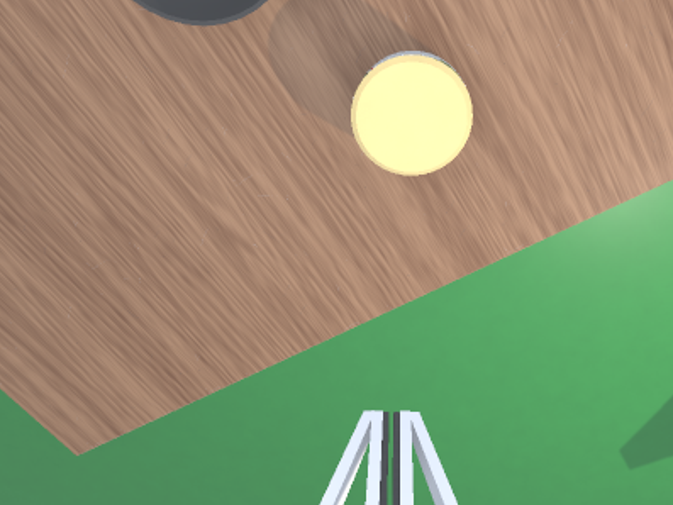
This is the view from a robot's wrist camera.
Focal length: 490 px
farther of the point at (x=584, y=246) and the can located at (x=411, y=112): point at (x=584, y=246)
the point at (x=39, y=268) depth (from camera) (centimeters): 47.9
camera proximity the point at (x=589, y=344) vs the point at (x=46, y=204): point at (x=46, y=204)
the point at (x=624, y=121) camera range (centimeters): 33.6
direct distance the point at (x=584, y=246)–the can located at (x=411, y=112) (centimeters): 112.9
